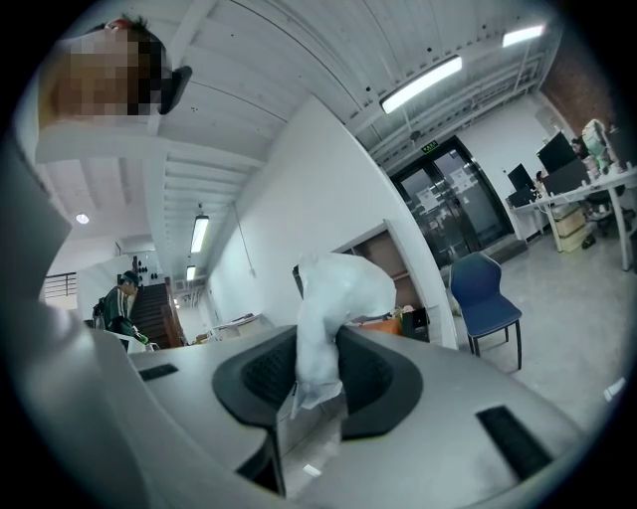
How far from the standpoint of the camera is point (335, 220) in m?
1.135

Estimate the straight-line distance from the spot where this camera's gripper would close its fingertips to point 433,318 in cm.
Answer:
88.3

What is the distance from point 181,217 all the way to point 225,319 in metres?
2.929

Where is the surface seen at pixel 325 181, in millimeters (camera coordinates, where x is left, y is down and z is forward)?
(-54, -556, 1158)

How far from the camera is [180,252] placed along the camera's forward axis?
2.784 m

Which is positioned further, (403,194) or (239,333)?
(403,194)

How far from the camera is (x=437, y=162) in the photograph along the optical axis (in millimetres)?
2508

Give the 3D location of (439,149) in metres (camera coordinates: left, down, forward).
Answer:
(-2.672, -2.223, 2.409)

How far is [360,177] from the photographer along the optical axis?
0.979m

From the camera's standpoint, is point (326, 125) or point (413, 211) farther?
point (413, 211)

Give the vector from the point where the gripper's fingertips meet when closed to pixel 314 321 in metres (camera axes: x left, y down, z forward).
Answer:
(-0.004, -0.009, -0.021)

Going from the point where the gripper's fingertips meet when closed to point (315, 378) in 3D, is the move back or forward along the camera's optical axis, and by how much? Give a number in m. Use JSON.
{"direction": "back", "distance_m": 0.025}

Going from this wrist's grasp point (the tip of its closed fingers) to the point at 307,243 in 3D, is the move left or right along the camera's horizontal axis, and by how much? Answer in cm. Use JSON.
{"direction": "left", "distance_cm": 10.5}

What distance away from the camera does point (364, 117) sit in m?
1.520

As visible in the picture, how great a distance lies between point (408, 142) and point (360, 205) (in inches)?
108.65

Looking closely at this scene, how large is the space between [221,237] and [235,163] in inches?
70.86

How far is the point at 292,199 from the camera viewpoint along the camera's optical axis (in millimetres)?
1414

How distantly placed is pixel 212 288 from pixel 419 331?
17.126 ft

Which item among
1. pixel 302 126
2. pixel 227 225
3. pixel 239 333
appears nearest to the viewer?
pixel 302 126

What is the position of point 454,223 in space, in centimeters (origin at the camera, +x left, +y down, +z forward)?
(-284.7, -55.0, 249.2)

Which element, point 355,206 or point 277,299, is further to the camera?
point 277,299

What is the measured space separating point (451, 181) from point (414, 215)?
1127 millimetres

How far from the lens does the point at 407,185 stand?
3.014 meters

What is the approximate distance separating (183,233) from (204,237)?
49.9 centimetres

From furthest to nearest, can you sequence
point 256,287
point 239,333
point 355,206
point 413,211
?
point 413,211 > point 256,287 > point 239,333 > point 355,206

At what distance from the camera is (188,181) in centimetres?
150.2

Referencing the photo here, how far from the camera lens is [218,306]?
3.803m
